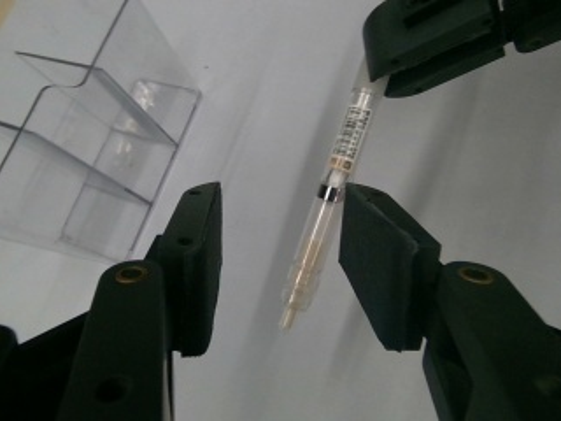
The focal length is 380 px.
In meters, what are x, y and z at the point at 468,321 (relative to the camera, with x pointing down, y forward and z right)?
(0.018, 0.063, 0.030)

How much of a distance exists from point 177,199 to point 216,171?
3.0cm

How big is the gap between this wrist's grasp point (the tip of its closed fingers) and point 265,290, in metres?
0.104

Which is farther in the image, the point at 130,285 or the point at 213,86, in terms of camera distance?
the point at 213,86

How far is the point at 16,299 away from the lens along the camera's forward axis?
9.36 inches

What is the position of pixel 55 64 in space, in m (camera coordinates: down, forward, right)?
(-0.071, 0.178, -0.110)

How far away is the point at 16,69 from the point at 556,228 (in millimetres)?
276

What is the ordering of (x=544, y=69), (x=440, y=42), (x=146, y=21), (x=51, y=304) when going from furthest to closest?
(x=51, y=304) > (x=544, y=69) > (x=146, y=21) > (x=440, y=42)

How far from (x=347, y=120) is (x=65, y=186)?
127 mm

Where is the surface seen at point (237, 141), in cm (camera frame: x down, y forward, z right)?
(-4.3, 23.7, -2.7)

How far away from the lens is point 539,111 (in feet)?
0.670

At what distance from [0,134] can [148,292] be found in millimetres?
151

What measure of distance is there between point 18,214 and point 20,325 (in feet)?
0.409

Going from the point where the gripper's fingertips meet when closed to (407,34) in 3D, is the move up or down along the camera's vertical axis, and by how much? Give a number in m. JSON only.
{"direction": "up", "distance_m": 0.059}

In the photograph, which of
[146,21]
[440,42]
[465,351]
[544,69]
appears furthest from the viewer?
[544,69]

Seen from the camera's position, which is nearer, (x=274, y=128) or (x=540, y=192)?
(x=540, y=192)

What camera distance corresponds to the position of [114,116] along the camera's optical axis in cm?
18.3

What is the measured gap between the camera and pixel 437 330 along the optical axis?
7.7cm

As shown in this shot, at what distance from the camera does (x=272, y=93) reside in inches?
9.50

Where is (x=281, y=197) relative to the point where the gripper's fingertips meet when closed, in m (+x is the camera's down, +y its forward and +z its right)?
(-0.010, 0.108, -0.003)

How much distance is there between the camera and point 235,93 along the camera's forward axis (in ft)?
0.811

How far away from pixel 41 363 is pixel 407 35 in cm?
13.1

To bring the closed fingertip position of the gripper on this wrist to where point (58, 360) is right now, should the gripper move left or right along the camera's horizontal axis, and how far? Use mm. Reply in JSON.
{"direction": "left", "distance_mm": 41}

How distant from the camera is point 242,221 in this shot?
8.67 inches

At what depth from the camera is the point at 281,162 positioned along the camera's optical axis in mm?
226

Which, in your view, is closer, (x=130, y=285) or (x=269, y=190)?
(x=130, y=285)

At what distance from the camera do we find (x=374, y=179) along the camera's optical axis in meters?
0.211
